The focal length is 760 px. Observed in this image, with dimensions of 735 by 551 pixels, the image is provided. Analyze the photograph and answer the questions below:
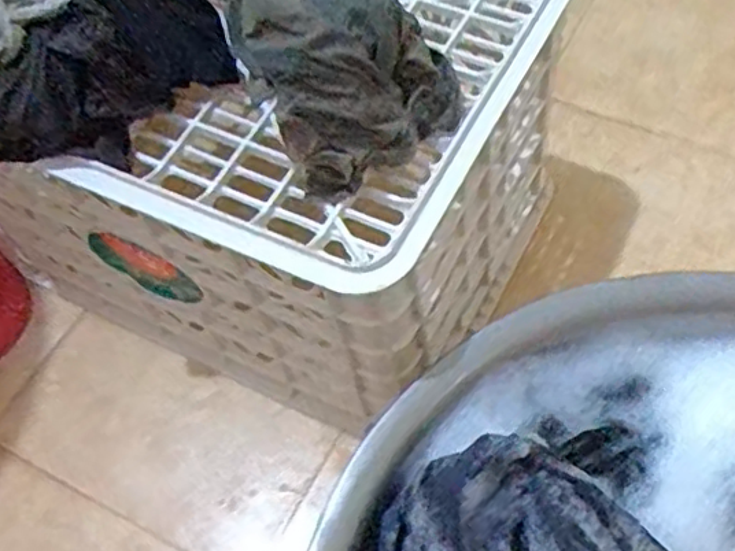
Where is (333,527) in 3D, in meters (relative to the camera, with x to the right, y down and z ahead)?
(-0.021, 0.161, 0.484)

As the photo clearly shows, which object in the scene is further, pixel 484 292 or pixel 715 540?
pixel 484 292

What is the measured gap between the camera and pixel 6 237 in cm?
78.0

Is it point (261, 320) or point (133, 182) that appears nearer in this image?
point (133, 182)

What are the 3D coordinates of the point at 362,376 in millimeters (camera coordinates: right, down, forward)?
(-3, 80, 598)

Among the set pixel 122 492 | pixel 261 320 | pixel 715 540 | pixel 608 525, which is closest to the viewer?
pixel 608 525

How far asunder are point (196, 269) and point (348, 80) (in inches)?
8.73

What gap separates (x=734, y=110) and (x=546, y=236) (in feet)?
0.91

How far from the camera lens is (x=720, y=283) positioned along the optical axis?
543 mm

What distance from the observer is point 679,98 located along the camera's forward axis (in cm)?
84.8

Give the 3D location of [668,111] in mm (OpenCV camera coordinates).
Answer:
(336, -182, 838)

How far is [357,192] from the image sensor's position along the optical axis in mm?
498

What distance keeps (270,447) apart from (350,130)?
338 millimetres

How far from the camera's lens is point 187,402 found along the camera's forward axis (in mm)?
733

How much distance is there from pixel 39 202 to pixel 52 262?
0.10 meters

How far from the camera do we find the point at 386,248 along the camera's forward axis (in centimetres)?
47.2

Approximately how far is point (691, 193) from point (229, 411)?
515 millimetres

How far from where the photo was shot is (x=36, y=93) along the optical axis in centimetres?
51.8

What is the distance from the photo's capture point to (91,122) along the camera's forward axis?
543 mm

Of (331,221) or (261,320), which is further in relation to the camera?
(261,320)

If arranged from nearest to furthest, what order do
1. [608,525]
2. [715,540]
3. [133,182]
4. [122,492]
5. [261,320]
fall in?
[608,525] → [715,540] → [133,182] → [261,320] → [122,492]

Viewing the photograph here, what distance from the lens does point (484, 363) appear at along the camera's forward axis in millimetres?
529

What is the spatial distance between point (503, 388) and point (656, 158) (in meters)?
0.40
